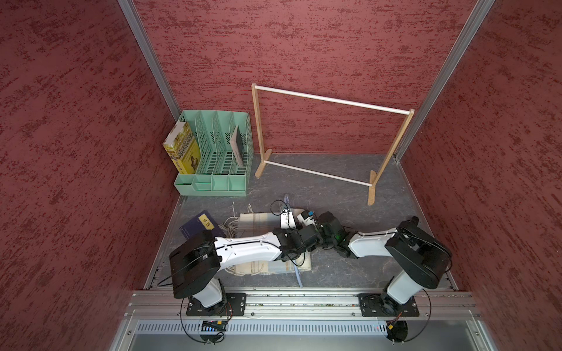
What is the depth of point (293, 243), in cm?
60.3
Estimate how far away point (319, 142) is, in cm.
121.3
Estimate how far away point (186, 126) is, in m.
0.98
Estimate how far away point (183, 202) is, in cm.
105.0
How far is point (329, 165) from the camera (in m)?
1.19
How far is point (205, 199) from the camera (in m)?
1.04
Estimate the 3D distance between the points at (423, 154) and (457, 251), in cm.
45.2
